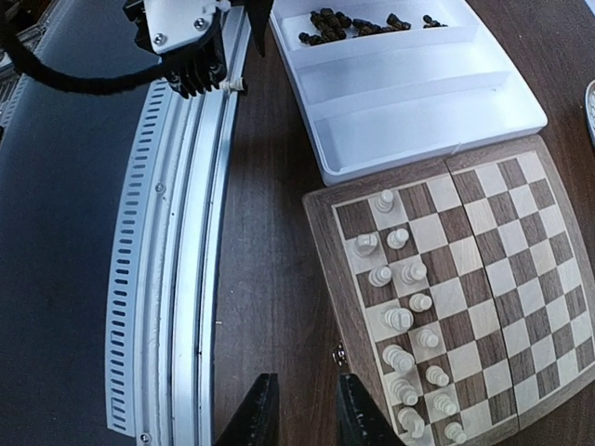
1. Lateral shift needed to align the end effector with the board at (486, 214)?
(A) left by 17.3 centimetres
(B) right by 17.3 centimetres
B
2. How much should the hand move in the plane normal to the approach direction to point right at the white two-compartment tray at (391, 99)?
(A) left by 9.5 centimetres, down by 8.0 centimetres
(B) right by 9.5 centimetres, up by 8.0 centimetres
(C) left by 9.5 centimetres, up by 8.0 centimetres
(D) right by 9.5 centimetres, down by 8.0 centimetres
B
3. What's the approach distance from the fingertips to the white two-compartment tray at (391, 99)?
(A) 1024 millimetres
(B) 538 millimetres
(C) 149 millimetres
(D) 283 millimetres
D
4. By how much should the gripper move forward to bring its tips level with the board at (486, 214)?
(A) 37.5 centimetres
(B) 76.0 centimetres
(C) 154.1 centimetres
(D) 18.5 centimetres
D
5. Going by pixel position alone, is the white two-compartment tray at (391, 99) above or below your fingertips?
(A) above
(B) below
A
